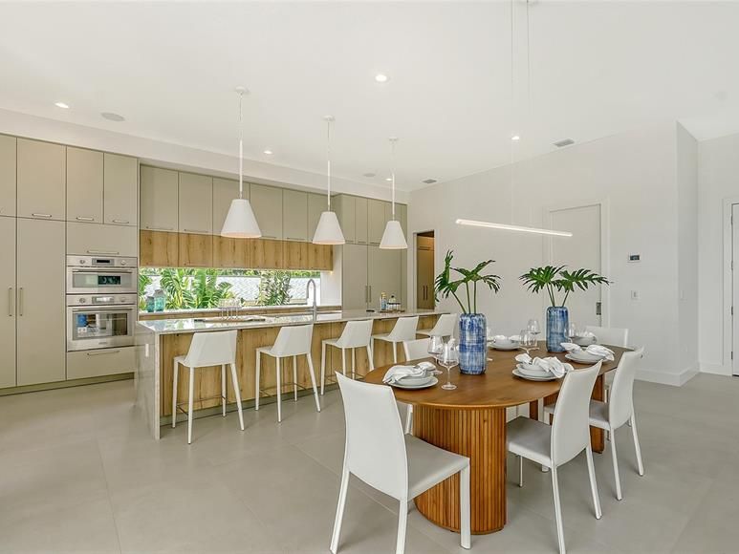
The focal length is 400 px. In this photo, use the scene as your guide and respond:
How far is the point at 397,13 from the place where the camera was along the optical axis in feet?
8.88

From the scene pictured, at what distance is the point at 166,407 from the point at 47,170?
3126mm

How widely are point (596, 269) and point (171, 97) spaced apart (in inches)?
208

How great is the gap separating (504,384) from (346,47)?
270 centimetres

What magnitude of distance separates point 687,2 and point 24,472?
529 centimetres

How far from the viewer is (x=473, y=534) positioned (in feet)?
6.32

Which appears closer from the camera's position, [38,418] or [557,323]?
[557,323]

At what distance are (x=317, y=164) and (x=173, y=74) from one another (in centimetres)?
281

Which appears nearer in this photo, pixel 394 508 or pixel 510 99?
pixel 394 508

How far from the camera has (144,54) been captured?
332cm

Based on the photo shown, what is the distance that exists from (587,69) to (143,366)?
467cm

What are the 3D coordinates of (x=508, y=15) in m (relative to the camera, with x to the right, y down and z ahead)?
(0.95, -1.78, 2.67)

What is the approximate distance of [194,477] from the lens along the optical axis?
2.64m

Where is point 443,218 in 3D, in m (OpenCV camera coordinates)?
(1.36, -1.07, 7.23)

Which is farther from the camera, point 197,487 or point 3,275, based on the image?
point 3,275

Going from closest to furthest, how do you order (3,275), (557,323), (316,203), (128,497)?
1. (128,497)
2. (557,323)
3. (3,275)
4. (316,203)

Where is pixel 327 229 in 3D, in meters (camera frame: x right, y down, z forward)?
(-0.46, -0.53, 4.55)

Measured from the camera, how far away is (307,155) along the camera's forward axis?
19.1 ft

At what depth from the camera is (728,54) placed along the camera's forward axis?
3.04 metres

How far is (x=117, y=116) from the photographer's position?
4.61 meters

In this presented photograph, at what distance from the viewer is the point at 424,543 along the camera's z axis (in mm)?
1876

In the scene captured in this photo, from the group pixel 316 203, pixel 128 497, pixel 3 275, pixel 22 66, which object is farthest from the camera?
pixel 316 203

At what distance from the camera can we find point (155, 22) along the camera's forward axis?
290cm
